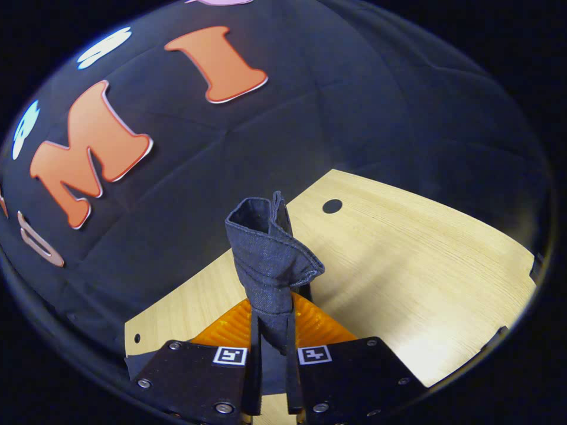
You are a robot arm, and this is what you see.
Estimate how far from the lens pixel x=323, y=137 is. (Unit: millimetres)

Somewhere near 547 mm.

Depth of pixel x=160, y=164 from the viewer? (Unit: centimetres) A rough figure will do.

Depth: 35 cm.

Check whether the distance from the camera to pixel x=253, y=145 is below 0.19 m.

no

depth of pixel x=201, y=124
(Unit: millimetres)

It's about 351 mm away.

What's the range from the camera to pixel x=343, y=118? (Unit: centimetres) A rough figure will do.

It's 54 cm away.

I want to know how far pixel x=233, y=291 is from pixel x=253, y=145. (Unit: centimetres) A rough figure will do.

They're about 42 cm apart.

